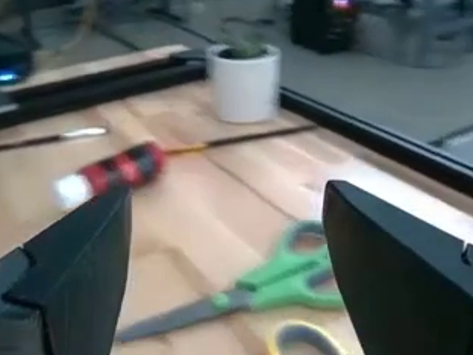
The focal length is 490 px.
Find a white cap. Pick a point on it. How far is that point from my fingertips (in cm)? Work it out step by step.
Where the fingertips would meet: at (239, 208), depth ≈ 10.9 cm
White cap: at (70, 188), depth ≈ 40.2 cm
Forward = object depth - fingertip depth = 40.2 - 10.9 = 29.3 cm
Right of the fingertips ≈ -11.0 cm
Down from the fingertips ≈ 3.4 cm
Total distance = √(forward² + right² + down²) = √(29.3² + (-11.0)² + 3.4²) = 31.5 cm
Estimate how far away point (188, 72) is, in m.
0.68
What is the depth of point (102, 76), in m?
0.67
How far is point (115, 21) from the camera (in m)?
4.64
